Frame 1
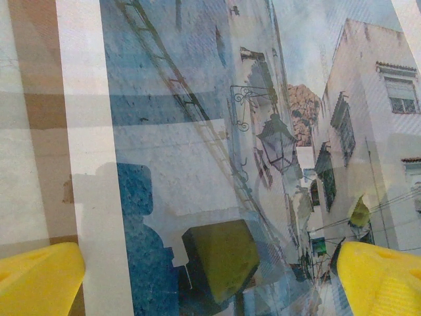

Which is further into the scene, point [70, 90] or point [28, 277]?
Point [70, 90] is the farther one.
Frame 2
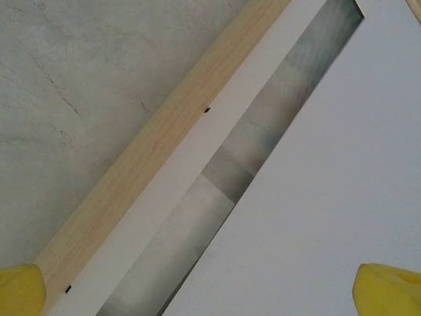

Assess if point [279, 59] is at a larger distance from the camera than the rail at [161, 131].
yes
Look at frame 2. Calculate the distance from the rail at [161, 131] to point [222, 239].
About 3.6 inches apart.
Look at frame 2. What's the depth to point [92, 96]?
7.2 inches from the camera.
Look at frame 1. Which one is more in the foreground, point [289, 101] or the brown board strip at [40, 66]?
The brown board strip at [40, 66] sits closer.
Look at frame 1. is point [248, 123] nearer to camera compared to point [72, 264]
no
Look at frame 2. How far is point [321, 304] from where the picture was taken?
Estimated at 10.6 inches.
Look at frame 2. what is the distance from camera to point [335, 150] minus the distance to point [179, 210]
Point [335, 150] sits 2.0 inches further back.
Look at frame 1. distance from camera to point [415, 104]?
Point [415, 104] sits about 6.7 inches away.
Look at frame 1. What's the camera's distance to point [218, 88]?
Its depth is about 4.8 inches.
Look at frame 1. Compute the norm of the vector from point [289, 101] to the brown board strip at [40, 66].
About 4.5 inches, straight-line.
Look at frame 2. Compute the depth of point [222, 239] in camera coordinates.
I'd estimate 8.7 inches.
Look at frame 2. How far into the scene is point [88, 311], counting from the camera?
Point [88, 311] sits about 6.8 inches away.
